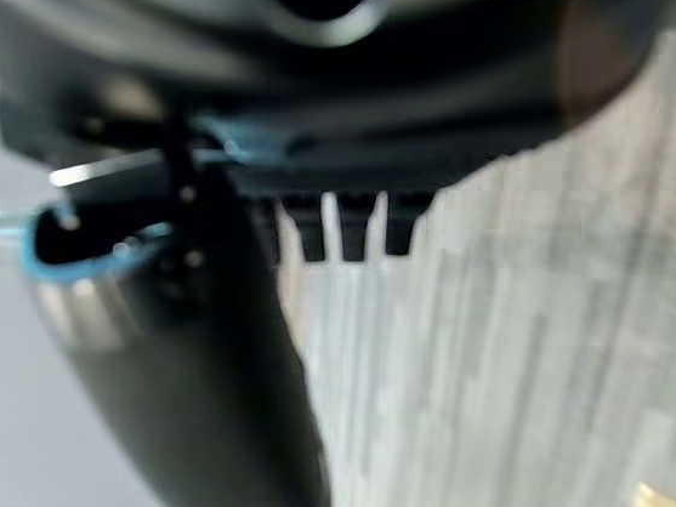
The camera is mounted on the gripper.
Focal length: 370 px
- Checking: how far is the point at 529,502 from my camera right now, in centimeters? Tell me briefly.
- Along the camera's viewing axis, the point at 529,502 is 76.3 centimeters out.
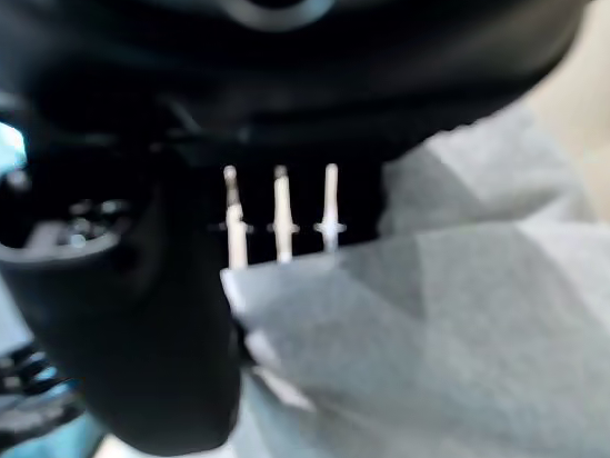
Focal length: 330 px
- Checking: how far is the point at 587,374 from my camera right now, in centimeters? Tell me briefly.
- Along the camera's viewing axis, the point at 587,374 is 9.1 centimeters out.
